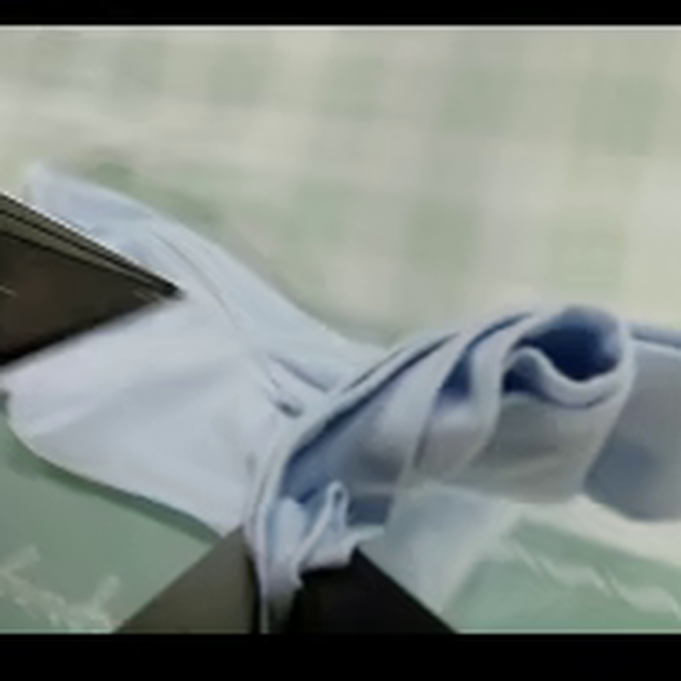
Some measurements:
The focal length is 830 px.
From the viewpoint of this photo, the spot at pixel (x=193, y=172) is 0.534 m away.
From where the picture was taken, the spot at pixel (x=621, y=128) is about 0.453 m away.
The spot at pixel (x=273, y=88) sits 0.525 m from the camera.
